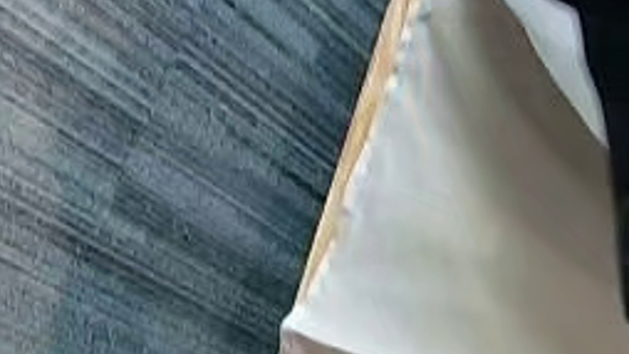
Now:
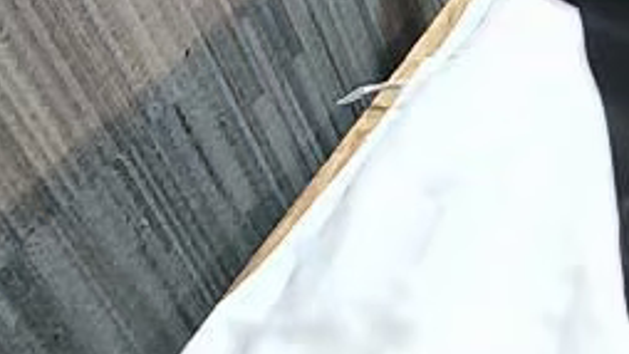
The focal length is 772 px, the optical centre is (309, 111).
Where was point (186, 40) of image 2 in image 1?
out of view
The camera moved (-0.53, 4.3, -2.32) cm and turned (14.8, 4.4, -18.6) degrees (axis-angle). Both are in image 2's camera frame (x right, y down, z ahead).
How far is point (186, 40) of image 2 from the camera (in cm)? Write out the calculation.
In image 1: out of view, so can't triangulate
Estimated depth ≈ 78.9 cm
